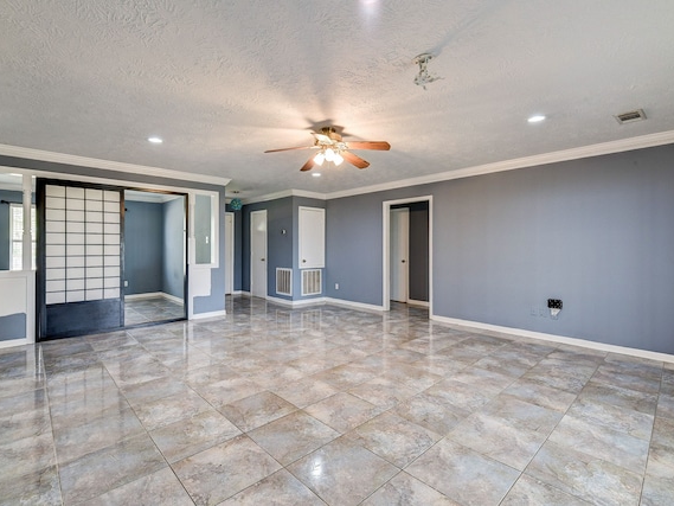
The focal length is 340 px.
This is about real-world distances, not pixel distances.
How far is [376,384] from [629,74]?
3.20 meters

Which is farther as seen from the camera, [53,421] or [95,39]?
[53,421]

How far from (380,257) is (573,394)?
14.0 ft

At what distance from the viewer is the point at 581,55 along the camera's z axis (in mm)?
2292

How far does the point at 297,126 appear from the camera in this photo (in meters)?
3.54

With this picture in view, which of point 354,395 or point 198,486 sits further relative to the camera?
point 354,395

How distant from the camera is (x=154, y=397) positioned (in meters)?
2.92

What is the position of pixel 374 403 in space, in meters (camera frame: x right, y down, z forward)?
(0.31, 1.25, 2.84)

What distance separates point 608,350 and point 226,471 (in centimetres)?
466

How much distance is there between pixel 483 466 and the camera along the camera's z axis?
80.1 inches

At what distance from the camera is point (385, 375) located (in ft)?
11.4

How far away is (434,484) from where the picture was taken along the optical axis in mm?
1873

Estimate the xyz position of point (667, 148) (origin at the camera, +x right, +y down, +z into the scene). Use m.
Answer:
(3.75, -1.18, 3.90)

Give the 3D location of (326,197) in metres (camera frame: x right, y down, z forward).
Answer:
(-0.25, -1.30, 7.99)

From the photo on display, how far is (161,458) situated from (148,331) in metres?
3.60

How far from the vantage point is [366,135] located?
3834mm

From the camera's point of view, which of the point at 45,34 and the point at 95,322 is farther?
the point at 95,322

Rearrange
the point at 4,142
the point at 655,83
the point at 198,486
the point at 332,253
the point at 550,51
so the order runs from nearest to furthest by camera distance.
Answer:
the point at 198,486
the point at 550,51
the point at 655,83
the point at 4,142
the point at 332,253

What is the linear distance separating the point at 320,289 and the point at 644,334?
564 centimetres

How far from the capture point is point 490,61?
234 cm

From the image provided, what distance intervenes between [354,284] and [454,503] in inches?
227

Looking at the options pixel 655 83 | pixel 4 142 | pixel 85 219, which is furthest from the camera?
pixel 85 219

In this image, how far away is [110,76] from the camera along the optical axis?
2.52 metres
